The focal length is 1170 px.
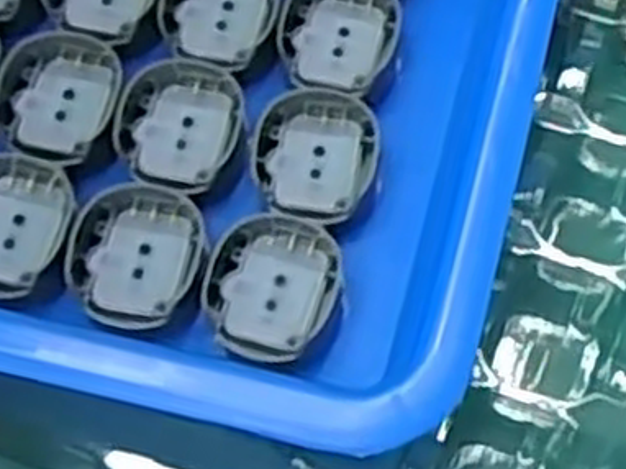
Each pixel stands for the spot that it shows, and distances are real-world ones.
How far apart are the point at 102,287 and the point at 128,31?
59mm

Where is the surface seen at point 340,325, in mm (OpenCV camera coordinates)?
(6, 18, 234)

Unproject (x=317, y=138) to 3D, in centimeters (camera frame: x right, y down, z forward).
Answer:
(0.1, -2.0, 24.3)

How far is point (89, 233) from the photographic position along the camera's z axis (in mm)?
236

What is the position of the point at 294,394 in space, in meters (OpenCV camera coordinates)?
(-0.003, 0.028, 0.207)

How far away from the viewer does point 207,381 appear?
0.687ft

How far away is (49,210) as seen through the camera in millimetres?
240

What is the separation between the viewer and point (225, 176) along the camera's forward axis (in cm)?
24.1

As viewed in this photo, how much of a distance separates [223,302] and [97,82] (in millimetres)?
58

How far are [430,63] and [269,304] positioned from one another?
6.7 centimetres

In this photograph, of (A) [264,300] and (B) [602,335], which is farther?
(B) [602,335]

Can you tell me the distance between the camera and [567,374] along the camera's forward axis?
0.846 ft

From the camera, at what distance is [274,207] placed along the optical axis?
237mm

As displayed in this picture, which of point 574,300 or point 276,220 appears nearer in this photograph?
point 276,220

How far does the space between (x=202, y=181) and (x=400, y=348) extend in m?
0.053

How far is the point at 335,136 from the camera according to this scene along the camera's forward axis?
243mm

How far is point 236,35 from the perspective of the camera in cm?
25.3

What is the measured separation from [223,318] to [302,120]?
4.6cm

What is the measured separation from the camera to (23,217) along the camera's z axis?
0.239 meters

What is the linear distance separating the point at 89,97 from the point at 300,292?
0.206 feet

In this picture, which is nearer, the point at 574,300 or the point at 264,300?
the point at 264,300
